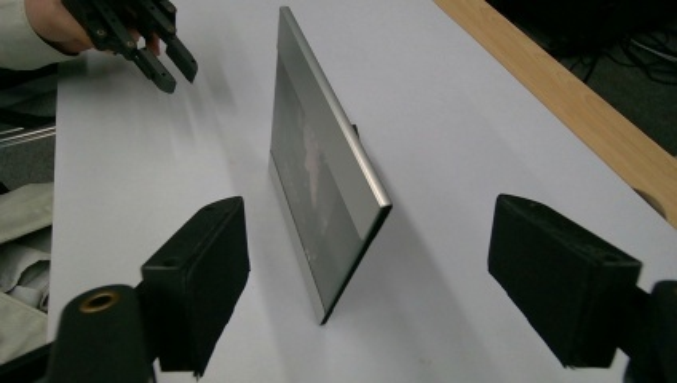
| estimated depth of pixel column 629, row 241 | 29.7 centimeters. |
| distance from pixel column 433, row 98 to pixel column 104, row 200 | 35.1 centimeters. |
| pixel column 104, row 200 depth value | 32.2 centimeters. |
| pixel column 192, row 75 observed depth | 33.6 centimeters. |
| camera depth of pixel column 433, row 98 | 39.1 centimeters. |
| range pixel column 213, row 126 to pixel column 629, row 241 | 40.8 centimeters. |
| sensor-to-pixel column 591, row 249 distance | 6.7 centimeters. |
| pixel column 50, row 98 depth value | 118.9 centimeters. |
